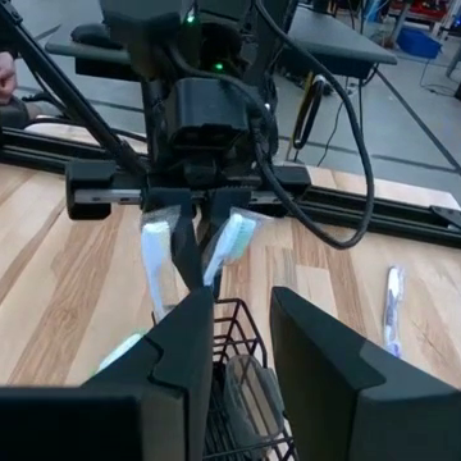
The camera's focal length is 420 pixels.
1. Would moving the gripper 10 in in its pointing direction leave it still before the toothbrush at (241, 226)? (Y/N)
N
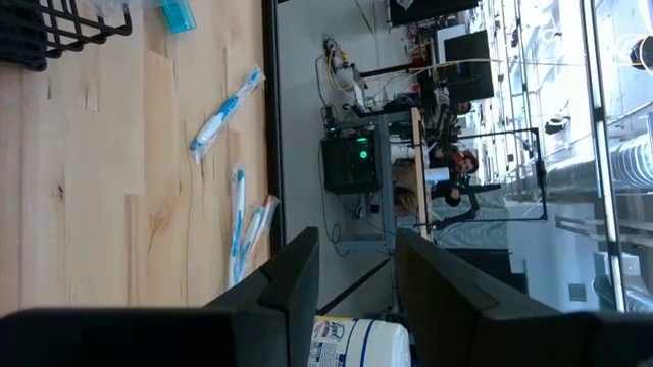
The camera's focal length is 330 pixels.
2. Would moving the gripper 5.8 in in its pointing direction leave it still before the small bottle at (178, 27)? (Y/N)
Y
